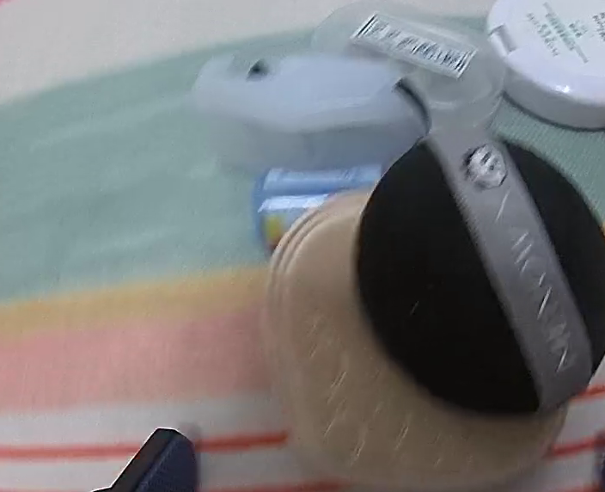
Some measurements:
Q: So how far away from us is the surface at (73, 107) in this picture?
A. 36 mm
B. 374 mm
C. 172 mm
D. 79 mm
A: C
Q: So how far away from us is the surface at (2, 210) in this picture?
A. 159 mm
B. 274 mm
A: A
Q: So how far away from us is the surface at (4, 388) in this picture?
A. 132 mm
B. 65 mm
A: A
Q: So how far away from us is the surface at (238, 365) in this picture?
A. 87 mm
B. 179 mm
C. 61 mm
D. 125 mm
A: D
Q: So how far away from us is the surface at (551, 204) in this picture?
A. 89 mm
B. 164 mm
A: A
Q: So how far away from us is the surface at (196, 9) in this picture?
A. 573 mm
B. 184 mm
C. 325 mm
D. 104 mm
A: B
